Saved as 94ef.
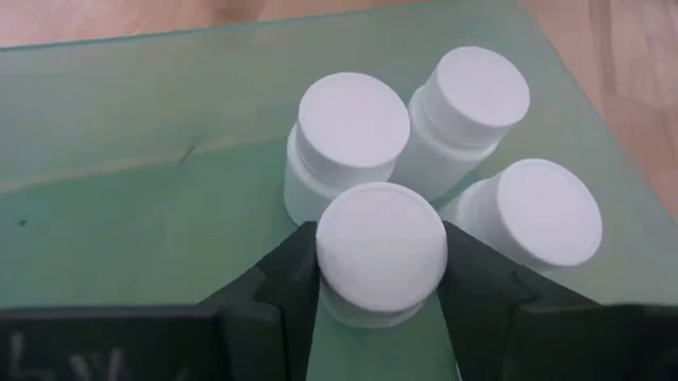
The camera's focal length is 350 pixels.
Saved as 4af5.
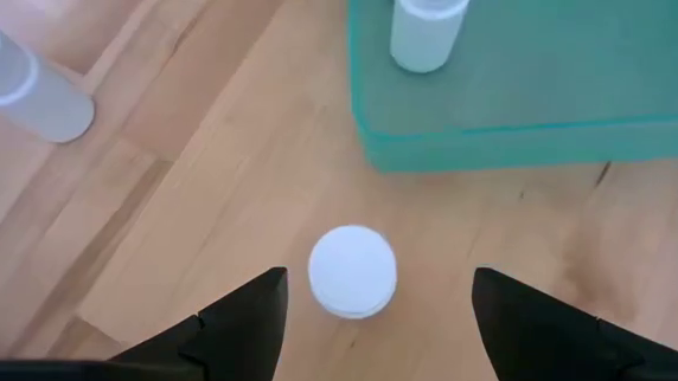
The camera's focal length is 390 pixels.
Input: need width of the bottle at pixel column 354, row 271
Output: 1.3 inches
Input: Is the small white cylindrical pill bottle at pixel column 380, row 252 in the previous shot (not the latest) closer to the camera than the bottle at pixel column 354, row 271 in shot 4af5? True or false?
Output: true
